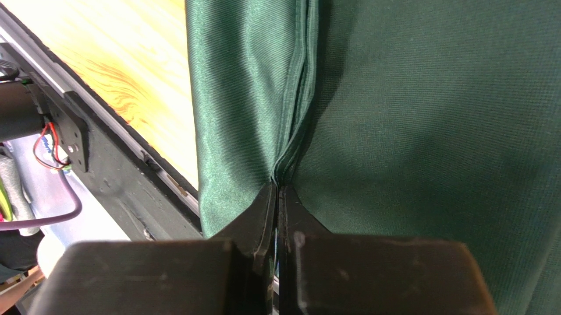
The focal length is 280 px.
the spot at pixel column 222, row 209 depth from viewpoint (metres) = 0.185
the spot at pixel column 93, row 288 to the spot at pixel column 488, row 146 straight line (metres) = 0.114
the spot at pixel column 93, row 288 z distance from camera (metres) = 0.031
distance from camera to the spot at pixel column 222, row 145 (metres) = 0.162
the spot at pixel column 159, row 210 depth (from camera) (metres) = 0.262
